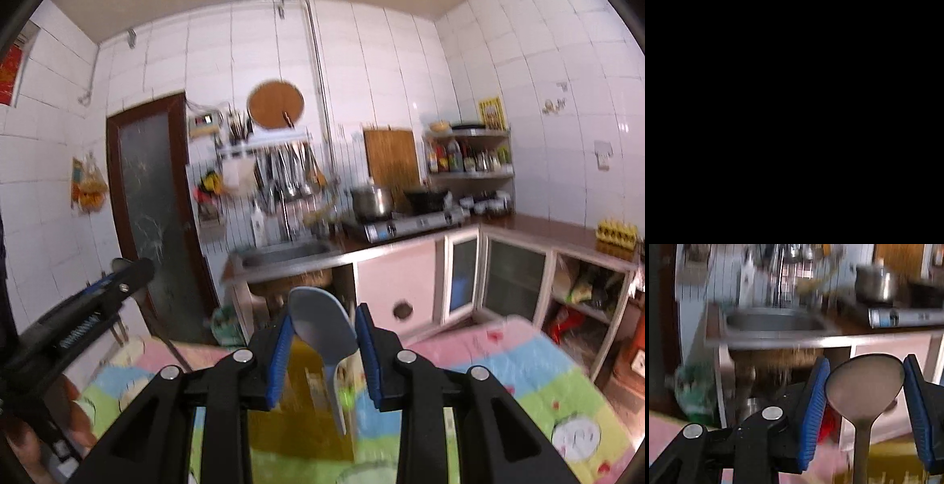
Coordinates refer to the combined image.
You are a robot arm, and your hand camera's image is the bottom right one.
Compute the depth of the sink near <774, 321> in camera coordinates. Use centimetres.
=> 124.5 centimetres
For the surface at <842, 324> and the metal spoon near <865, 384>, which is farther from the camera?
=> the surface at <842, 324>
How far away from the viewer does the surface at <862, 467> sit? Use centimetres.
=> 10.9 centimetres
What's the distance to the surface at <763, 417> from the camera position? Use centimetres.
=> 9.0 centimetres
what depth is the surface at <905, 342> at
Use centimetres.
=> 130.7 centimetres
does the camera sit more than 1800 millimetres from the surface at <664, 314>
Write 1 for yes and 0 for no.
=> 0
